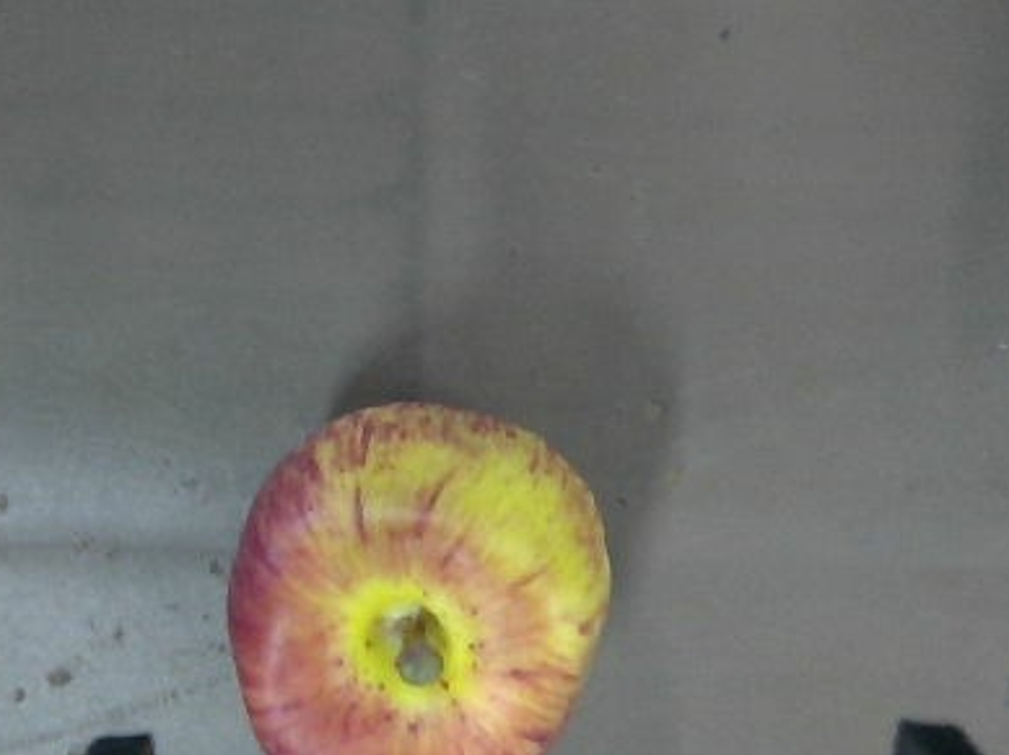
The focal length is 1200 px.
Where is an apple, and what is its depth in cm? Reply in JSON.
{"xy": [418, 569], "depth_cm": 19.1}
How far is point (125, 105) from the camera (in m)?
0.24
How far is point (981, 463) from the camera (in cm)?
24.8
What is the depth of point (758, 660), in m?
0.25
